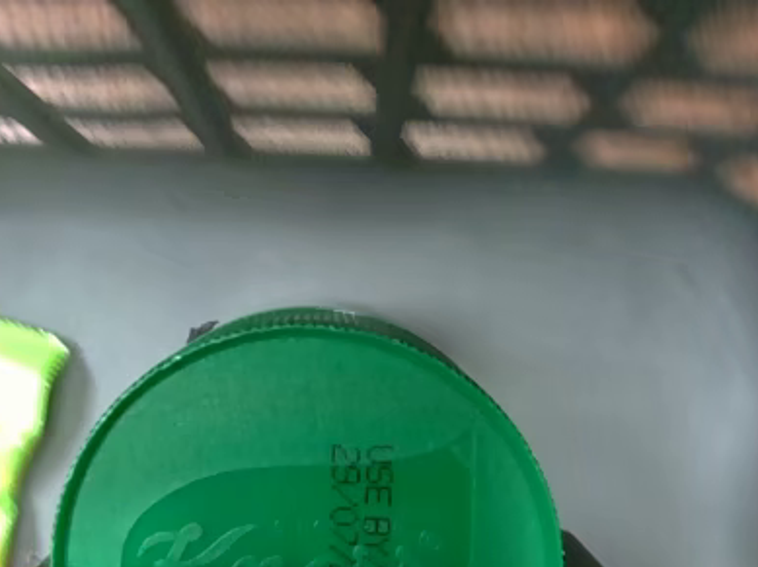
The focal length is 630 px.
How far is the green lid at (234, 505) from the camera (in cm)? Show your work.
Real span ≈ 5.3 cm
Endpoints: (61, 505), (552, 505)
Span in the image = 552 - 61 = 491 px
Distance from the camera = focal length · real span / span in the image = 630 · 5.3 / 491 = 6.8 cm
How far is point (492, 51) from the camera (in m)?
0.093
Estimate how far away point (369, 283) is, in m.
0.159
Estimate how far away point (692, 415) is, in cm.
15.7
